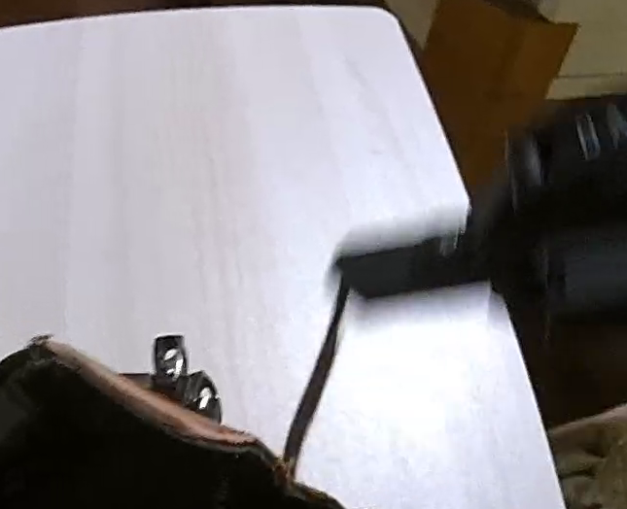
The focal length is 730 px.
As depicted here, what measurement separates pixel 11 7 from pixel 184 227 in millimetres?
1495

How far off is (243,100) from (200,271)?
0.126 meters

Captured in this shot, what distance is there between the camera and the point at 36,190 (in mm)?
368

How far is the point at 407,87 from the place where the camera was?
0.448 metres

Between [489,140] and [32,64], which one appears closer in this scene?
[32,64]

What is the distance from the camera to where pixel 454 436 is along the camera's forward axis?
30.9 cm

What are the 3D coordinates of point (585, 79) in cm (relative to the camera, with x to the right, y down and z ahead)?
(23.6, -16.0, 59.5)

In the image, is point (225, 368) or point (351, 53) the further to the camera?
point (351, 53)

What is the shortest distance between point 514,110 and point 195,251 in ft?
1.153

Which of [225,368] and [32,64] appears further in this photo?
[32,64]

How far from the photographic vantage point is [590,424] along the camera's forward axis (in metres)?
0.686

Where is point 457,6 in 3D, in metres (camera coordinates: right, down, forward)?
(0.114, -0.201, 0.550)

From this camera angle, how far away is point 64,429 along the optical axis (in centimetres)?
12.3

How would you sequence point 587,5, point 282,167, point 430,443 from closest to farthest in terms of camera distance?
point 430,443 → point 282,167 → point 587,5

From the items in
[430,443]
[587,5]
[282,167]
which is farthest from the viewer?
[587,5]

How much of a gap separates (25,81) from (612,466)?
62.1 cm

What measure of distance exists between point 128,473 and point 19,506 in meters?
0.025

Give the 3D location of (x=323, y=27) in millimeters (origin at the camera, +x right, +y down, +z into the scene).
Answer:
(7, -155, 477)

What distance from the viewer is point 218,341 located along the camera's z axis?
1.068 ft

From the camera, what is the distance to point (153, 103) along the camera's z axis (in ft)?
1.360

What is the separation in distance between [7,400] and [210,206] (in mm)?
257

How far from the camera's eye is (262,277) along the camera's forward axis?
0.349 meters

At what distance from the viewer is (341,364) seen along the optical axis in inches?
12.79
